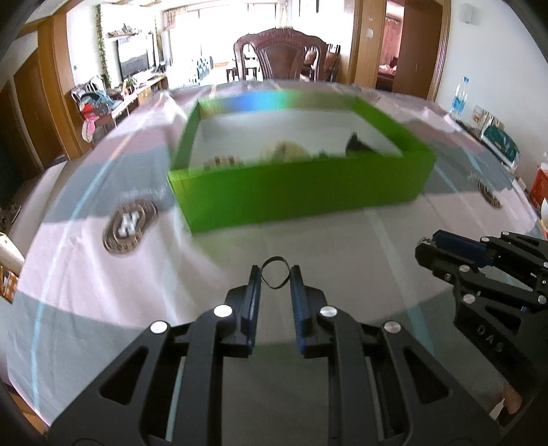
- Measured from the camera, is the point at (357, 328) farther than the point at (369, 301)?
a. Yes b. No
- b
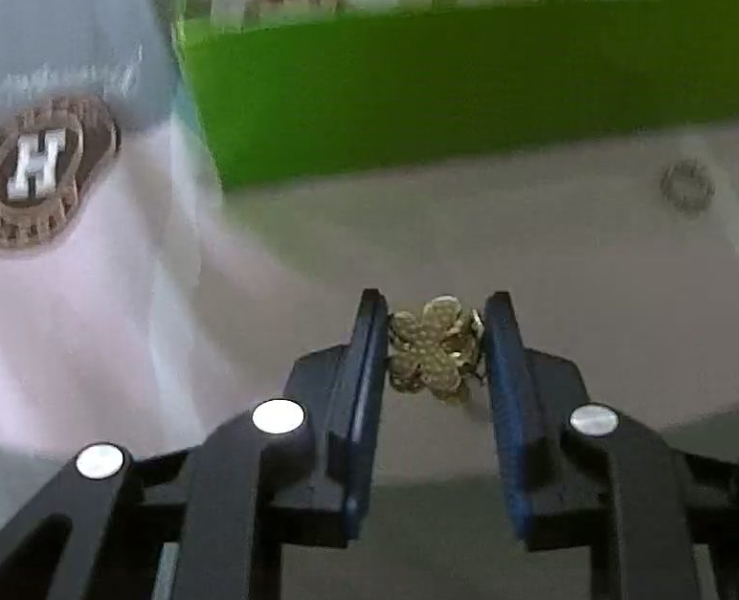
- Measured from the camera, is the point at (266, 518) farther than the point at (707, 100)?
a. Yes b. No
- b
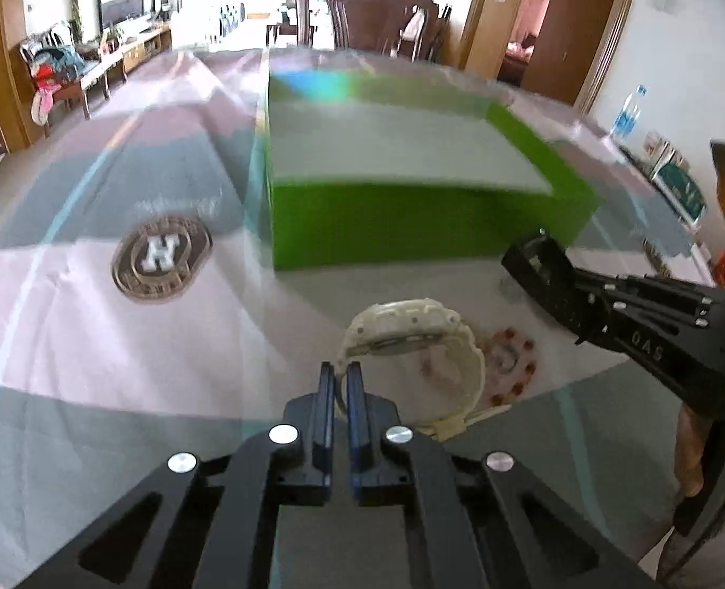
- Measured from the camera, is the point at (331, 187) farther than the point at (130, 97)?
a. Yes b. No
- b
